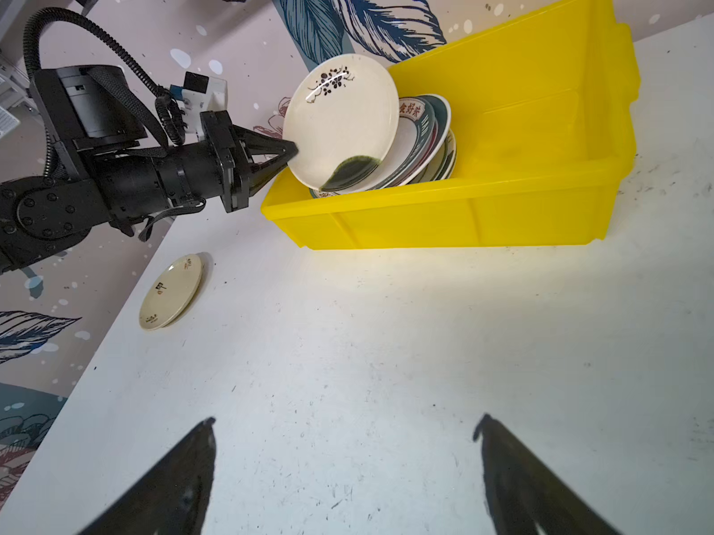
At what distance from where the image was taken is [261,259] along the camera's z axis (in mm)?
497

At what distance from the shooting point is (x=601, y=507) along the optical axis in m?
0.193

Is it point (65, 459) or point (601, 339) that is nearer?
point (601, 339)

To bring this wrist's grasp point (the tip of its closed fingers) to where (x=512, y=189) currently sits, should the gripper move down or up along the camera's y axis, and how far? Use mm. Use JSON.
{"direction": "up", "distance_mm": 106}

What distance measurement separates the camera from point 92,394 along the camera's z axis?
516mm

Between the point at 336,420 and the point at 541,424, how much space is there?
0.572 ft

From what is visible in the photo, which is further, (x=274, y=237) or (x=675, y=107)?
(x=274, y=237)

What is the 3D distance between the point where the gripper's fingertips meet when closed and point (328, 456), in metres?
0.221

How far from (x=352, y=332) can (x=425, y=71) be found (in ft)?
1.109

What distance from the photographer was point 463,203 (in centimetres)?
27.1

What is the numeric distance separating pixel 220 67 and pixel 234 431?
0.536 meters

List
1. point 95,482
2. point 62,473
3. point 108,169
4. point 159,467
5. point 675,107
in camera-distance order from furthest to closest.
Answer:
point 62,473, point 95,482, point 675,107, point 108,169, point 159,467

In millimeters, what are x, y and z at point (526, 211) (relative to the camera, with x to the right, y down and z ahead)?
(143, -44, 260)

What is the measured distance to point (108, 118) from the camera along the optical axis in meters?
0.254

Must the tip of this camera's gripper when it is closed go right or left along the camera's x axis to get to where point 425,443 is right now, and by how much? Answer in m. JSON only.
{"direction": "right", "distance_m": 0.059}

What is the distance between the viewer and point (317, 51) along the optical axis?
0.468 m

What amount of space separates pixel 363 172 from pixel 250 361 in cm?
26.4

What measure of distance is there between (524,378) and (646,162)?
0.230 meters

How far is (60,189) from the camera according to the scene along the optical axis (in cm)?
23.3

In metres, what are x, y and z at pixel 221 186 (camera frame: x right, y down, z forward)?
(-0.149, -0.083, 0.323)

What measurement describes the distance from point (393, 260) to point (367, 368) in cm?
12.5

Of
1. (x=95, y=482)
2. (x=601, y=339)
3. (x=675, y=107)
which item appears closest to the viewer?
(x=601, y=339)

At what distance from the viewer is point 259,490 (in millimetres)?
295

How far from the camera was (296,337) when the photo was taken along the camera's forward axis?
0.375 m

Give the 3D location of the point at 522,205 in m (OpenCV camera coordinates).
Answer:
(0.138, -0.048, 0.255)

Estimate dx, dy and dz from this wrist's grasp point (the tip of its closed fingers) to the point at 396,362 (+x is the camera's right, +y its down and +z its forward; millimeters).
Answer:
(41, 38, 206)

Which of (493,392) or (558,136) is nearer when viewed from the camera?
(493,392)
